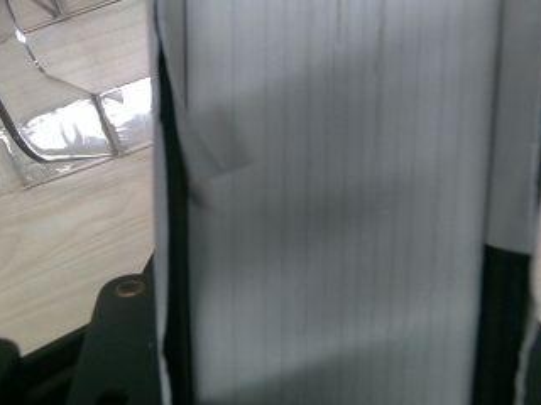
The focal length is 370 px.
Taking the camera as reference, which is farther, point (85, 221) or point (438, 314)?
point (85, 221)

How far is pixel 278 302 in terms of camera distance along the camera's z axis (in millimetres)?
60

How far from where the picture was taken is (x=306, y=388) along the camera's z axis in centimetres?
6.3

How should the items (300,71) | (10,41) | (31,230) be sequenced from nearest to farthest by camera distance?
1. (300,71)
2. (10,41)
3. (31,230)

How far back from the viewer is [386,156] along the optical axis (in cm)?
5.8

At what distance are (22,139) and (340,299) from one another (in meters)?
0.278

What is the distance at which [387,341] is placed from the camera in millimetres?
63

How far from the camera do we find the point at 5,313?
0.899 feet

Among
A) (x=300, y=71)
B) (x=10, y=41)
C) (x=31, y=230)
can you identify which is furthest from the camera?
(x=31, y=230)

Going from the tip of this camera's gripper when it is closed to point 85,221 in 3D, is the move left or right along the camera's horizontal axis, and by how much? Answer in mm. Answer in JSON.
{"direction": "left", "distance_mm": 143}

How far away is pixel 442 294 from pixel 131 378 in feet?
0.170

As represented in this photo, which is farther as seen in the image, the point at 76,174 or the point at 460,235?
the point at 76,174

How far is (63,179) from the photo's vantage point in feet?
0.860

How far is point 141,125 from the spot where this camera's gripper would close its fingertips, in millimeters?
189

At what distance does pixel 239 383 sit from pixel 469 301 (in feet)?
0.135

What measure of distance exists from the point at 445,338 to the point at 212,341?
0.039 metres

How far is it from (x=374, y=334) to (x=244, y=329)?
0.022 m

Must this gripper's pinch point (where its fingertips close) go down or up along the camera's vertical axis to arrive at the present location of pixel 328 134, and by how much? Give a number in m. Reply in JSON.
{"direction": "up", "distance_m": 0.018}

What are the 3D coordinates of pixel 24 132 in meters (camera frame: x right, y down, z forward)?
(-0.178, -0.051, 0.253)

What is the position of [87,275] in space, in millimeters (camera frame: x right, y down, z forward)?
(-144, 58, 277)

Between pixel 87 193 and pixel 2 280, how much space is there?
0.097 meters

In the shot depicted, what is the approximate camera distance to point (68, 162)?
0.261 metres

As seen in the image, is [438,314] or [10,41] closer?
[438,314]

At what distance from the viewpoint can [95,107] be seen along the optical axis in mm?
256

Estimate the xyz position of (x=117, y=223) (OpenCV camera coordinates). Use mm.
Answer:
(-117, 16, 273)

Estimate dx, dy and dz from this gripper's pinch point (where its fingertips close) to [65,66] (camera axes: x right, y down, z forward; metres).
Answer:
(-0.147, -0.104, 0.135)

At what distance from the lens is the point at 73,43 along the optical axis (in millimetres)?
247
